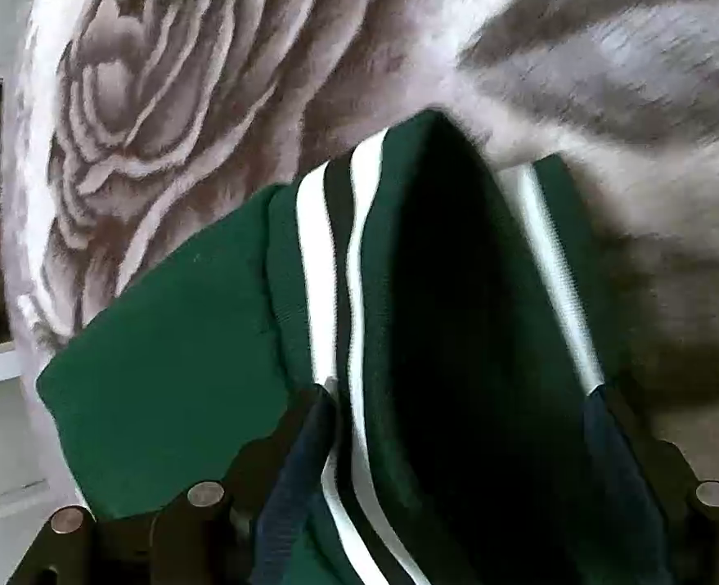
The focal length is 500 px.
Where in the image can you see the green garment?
[190, 363]

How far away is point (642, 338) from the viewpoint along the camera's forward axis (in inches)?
6.78

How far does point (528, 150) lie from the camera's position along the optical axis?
190 millimetres

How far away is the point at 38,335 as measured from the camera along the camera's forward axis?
658 millimetres

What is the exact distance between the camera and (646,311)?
0.17 m

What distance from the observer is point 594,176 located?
0.17 m

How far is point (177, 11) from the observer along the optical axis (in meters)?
0.32

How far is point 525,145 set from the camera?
190mm
